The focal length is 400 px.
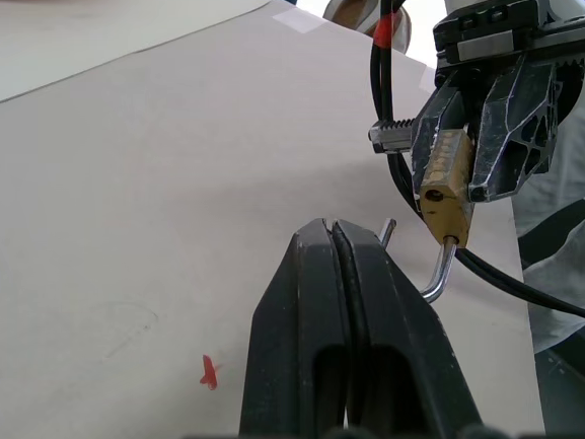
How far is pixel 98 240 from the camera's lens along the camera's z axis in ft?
0.66

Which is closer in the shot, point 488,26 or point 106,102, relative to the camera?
point 488,26

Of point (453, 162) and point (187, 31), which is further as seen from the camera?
point (187, 31)

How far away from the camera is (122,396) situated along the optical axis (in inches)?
6.06

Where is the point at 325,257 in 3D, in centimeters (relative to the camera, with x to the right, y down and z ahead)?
(0.6, 0.7, 7.7)

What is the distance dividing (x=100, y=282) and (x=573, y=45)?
20.9 centimetres

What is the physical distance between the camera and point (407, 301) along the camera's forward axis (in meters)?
0.07

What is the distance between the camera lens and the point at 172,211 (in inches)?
9.10

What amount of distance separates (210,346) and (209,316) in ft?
0.05

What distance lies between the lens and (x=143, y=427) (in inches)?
5.85

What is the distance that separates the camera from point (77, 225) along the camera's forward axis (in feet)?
0.67

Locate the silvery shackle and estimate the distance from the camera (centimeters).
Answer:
(438, 276), 11.5 centimeters

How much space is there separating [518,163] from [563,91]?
0.06 metres

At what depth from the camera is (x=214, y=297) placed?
0.20 metres

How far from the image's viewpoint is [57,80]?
0.29 metres

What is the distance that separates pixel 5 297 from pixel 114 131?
0.449ft

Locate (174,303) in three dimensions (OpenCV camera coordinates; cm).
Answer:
(-5.5, 4.0, 18.9)

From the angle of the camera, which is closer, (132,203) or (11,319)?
(11,319)
